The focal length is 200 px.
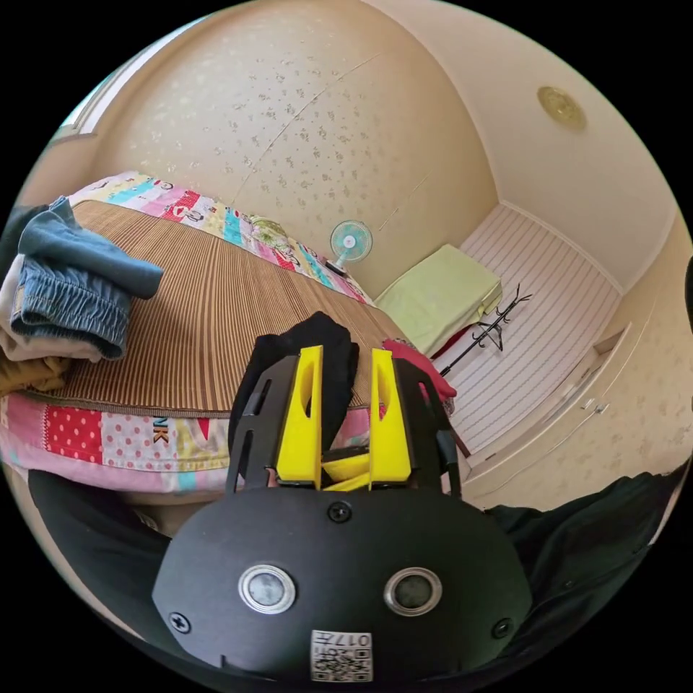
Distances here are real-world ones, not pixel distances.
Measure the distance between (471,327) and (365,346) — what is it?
203.9 centimetres

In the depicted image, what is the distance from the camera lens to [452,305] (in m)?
2.201

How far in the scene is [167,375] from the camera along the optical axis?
26.2cm

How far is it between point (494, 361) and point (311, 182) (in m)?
2.805

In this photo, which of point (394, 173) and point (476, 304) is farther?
point (476, 304)

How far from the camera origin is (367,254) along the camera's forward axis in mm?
1693

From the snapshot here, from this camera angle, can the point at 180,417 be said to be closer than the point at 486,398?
Yes

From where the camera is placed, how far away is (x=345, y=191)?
151.5 centimetres

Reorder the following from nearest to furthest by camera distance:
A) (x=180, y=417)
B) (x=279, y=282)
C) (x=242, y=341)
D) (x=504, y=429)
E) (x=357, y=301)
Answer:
(x=180, y=417) → (x=242, y=341) → (x=279, y=282) → (x=357, y=301) → (x=504, y=429)

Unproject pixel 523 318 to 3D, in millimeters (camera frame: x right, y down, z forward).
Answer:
(2200, -435, 2005)

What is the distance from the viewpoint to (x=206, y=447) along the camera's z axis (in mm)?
251

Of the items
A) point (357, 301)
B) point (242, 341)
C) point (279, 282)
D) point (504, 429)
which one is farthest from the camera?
point (504, 429)

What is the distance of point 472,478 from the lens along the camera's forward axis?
152.2cm

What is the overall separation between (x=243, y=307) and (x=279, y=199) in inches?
54.81

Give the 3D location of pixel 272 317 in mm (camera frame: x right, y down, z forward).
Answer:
(-252, -116, 627)

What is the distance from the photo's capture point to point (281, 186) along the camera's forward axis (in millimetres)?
1256

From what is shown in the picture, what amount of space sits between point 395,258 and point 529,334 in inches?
77.57

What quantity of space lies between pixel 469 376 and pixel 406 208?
7.267ft

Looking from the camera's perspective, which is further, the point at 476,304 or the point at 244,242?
the point at 476,304

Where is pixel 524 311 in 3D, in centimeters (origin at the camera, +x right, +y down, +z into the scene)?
(222.5, -53.0, 200.3)

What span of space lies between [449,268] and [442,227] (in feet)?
1.945

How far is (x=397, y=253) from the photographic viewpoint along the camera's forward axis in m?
2.322

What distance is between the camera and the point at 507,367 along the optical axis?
6.938ft
